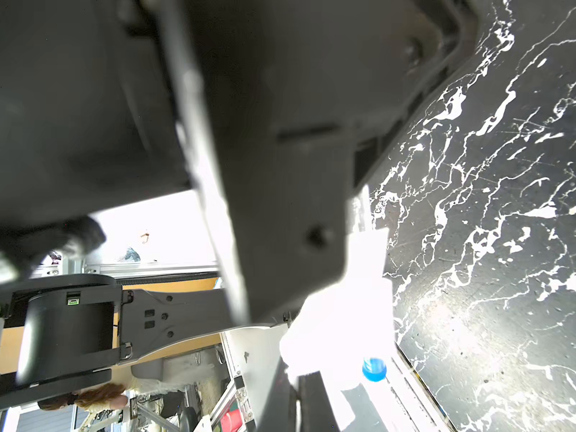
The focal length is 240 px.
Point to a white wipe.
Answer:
[339, 325]

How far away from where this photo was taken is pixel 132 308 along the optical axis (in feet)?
0.809

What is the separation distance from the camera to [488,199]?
278 mm

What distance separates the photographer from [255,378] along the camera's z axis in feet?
2.171

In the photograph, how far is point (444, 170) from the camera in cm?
31.9

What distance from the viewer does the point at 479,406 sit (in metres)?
0.270

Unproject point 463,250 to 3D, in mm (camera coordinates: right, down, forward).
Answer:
(224, 40, 295)

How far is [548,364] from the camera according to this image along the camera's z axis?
0.751ft

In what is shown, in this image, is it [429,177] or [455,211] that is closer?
[455,211]

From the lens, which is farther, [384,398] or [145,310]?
[384,398]

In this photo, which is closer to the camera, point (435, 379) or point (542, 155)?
point (542, 155)

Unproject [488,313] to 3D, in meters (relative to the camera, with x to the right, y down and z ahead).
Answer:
(0.236, 0.106, 0.270)

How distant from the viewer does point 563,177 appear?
230 millimetres

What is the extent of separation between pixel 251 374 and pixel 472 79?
77.2 centimetres

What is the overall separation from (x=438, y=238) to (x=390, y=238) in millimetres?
71

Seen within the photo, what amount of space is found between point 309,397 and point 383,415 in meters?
0.405

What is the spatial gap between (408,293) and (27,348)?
0.412 meters

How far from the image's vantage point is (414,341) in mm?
334
